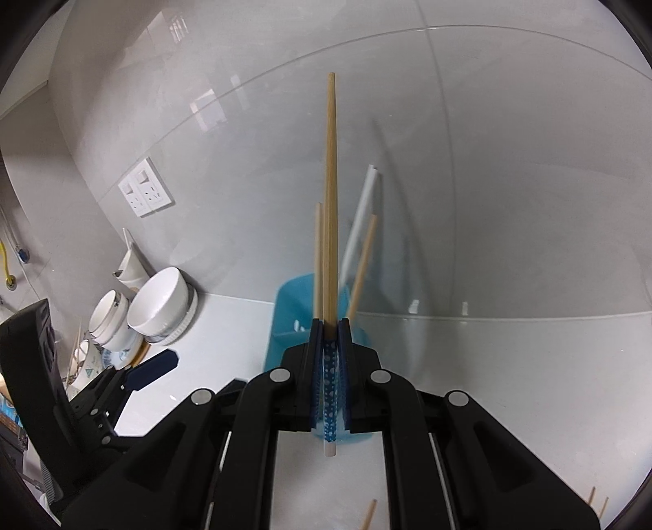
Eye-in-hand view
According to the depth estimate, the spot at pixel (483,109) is 13.6 cm from the camera.
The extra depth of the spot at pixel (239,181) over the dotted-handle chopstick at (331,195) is 14.2 cm.
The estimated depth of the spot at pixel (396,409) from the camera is 6.3 cm.
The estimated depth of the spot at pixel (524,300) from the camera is 25.0 cm.
